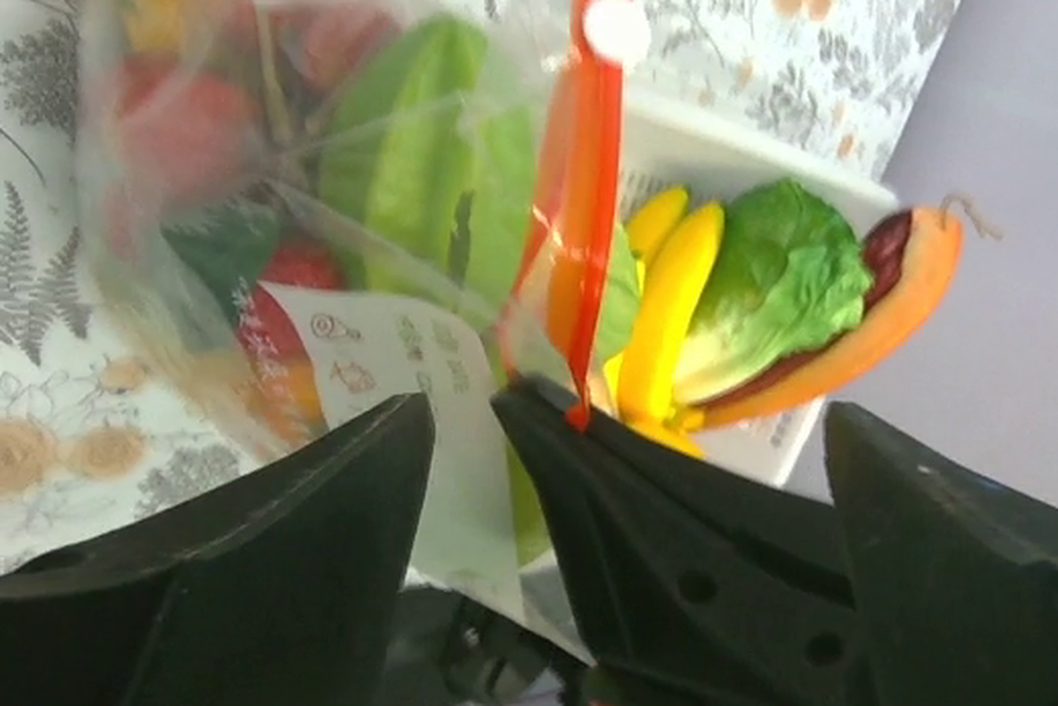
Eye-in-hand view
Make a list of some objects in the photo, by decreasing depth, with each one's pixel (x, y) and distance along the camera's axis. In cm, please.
orange carrot: [932, 249]; 54.6 cm
yellow banana: [648, 228]; 50.8 cm
yellow banana: [682, 267]; 49.1 cm
green toy vegetable: [790, 275]; 48.2 cm
white bin: [666, 141]; 43.2 cm

